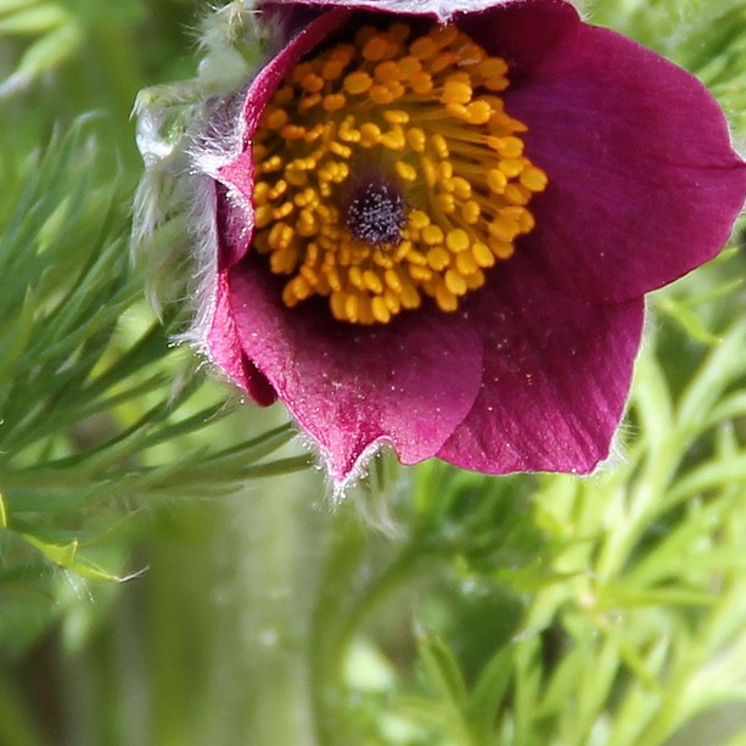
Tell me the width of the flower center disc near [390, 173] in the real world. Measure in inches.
Around 1.0 inches across.
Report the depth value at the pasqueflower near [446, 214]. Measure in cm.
I'd estimate 23.2 centimeters.
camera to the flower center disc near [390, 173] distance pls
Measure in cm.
Depth: 22.9 centimeters.
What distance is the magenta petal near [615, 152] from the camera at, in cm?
Maybe 22.7 centimeters.
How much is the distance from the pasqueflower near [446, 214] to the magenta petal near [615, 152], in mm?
Looks like 17 millimeters.
